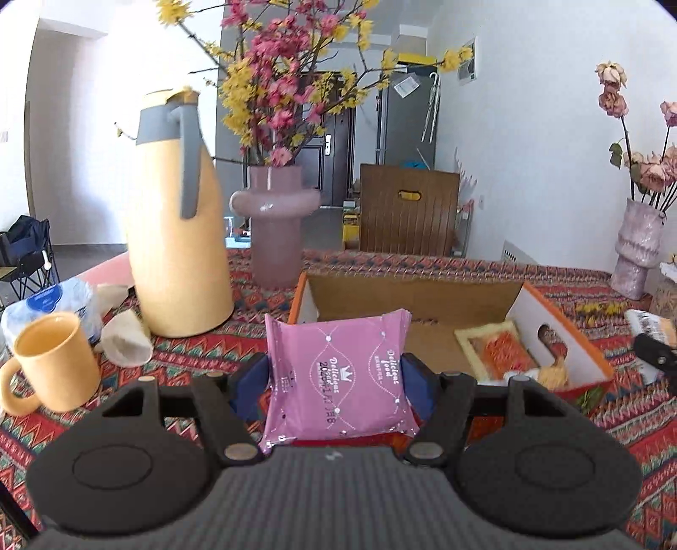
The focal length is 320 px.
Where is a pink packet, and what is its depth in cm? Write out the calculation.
Location: (339, 377)
Edge pixels: (271, 382), (401, 374)
Apparent size = √((401 - 271)² + (382 - 374)²) = 130 px
Real size ≈ 5.9 cm
Distance = focal length × real size / apparent size = 320 × 5.9 / 130 = 14.5 cm
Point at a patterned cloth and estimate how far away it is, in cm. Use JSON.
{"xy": [191, 360], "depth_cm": 33.5}
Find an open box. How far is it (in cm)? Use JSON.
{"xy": [563, 339], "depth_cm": 30.3}
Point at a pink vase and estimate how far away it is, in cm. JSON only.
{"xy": [275, 220], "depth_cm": 48.0}
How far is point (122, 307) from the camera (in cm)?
42.9
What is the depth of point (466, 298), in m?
0.42
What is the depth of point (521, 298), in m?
0.40
